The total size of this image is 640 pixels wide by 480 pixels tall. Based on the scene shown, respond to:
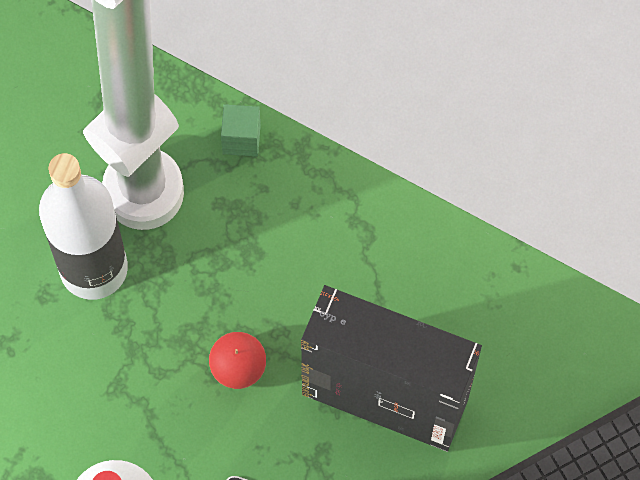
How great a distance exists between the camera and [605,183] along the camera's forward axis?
3432mm

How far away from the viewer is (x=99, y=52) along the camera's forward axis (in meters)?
2.006

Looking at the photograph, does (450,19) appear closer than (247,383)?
No

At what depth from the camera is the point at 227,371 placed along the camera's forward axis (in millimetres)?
2302

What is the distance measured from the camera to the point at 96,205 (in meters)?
2.188

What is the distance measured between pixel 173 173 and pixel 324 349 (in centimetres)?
34.8

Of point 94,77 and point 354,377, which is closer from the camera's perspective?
point 354,377

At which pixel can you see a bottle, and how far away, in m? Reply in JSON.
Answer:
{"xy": [82, 231], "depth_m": 2.194}

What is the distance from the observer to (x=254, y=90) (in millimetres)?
3485

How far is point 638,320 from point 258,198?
0.443 metres

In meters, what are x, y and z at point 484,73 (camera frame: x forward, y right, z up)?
(3.496, 0.267, 0.270)

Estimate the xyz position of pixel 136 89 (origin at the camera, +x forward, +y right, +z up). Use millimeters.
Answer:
(2065, -176, 144)

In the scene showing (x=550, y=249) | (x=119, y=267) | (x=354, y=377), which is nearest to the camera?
(x=354, y=377)

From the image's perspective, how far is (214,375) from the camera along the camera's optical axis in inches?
91.26

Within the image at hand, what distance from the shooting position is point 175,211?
2.403 m

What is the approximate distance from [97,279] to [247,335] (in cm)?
17.2

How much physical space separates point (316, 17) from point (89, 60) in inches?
43.06

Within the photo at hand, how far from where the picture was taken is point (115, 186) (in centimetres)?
238.8
